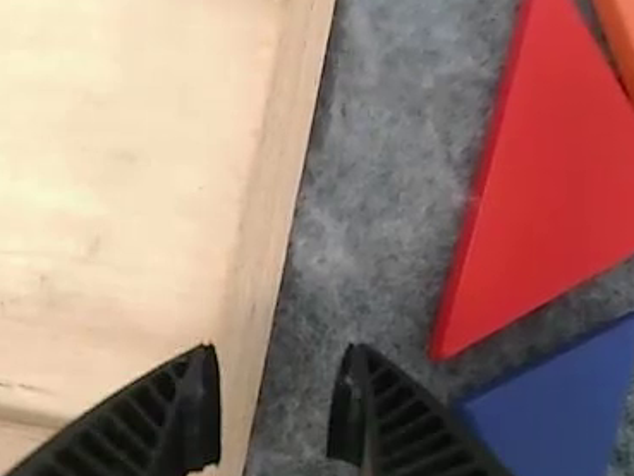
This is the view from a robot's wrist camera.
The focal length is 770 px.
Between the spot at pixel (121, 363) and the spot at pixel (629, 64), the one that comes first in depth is the spot at pixel (121, 363).
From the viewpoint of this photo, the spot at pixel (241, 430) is 6.2 inches away.
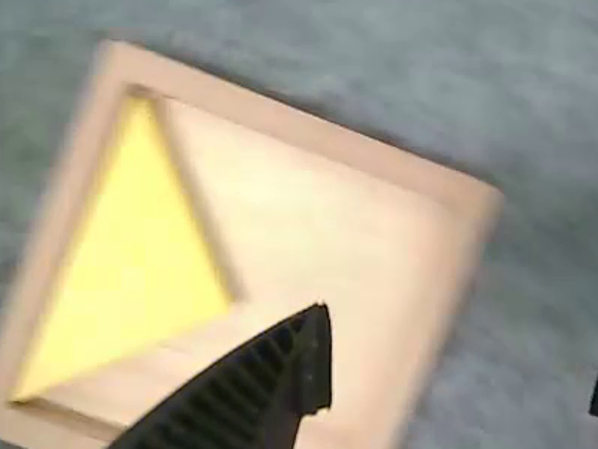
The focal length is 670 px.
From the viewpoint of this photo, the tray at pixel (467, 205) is 7.8 inches away.
